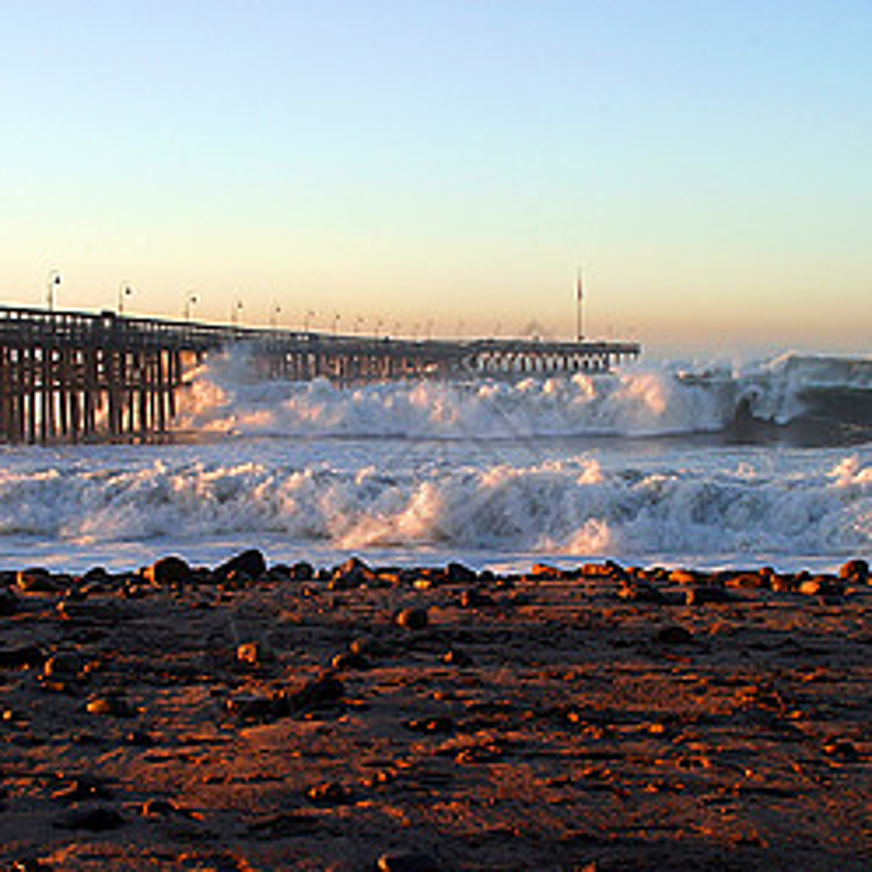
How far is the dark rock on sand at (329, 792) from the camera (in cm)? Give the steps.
Endpoints: (305, 793), (353, 793)
Physical span ≈ 17.8 cm
Span in pixels = 353 − 305 = 48 px
Focal length ≈ 1510 px
Distance from the camera = focal length × physical span ÷ span in pixels = 1510 × 17.8 ÷ 48 = 560.0 cm
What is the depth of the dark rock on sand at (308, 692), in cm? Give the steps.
Endpoints: (286, 708), (343, 682)
Physical span ≈ 30.1 cm
Span in pixels = √((343 − 286)² + (708 − 682)²) = 63 px
Distance from the camera = focal length × physical span ÷ span in pixels = 1510 × 30.1 ÷ 63 = 721.4 cm
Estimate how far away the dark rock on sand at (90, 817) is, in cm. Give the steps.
Endpoints: (62, 822), (123, 815)
Physical span ≈ 21.1 cm
Span in pixels = √((123 − 62)² + (822 − 815)²) = 61 px
Distance from the camera = focal length × physical span ÷ span in pixels = 1510 × 21.1 ÷ 61 = 522.3 cm
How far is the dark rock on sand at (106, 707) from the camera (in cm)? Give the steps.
Endpoints: (85, 705), (133, 709)
Physical span ≈ 22.4 cm
Span in pixels = √((133 − 85)² + (709 − 705)²) = 48 px
Distance from the camera = focal length × physical span ÷ span in pixels = 1510 × 22.4 ÷ 48 = 704.7 cm
